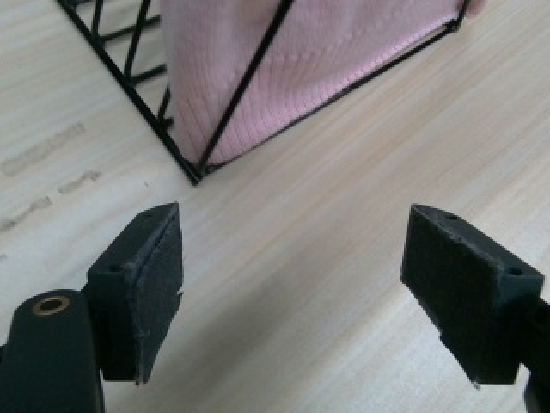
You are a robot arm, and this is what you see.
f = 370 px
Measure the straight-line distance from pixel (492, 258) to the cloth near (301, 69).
Roughly 10.9 cm
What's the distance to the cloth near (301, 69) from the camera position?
Roughly 15.4 cm
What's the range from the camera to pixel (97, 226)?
Roughly 15.5 cm
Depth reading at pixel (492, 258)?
Roughly 7.3 cm
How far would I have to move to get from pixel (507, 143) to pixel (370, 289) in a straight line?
Roughly 11.9 cm
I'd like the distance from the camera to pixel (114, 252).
Roughly 7.5 cm
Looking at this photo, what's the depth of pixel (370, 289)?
Roughly 16.2 cm
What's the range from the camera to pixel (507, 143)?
Roughly 20.6 cm
